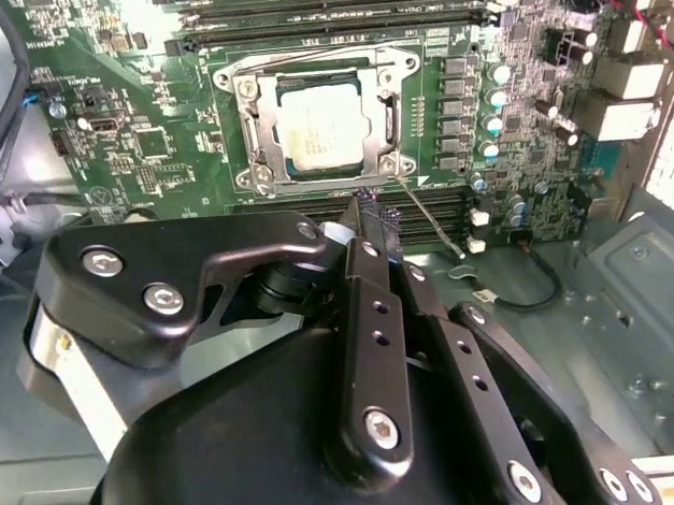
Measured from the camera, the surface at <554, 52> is 206 millimetres away.
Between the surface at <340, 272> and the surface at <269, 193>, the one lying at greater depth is the surface at <269, 193>.
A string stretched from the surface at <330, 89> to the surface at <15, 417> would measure 219 millimetres.
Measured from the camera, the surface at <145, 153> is 232 millimetres away.
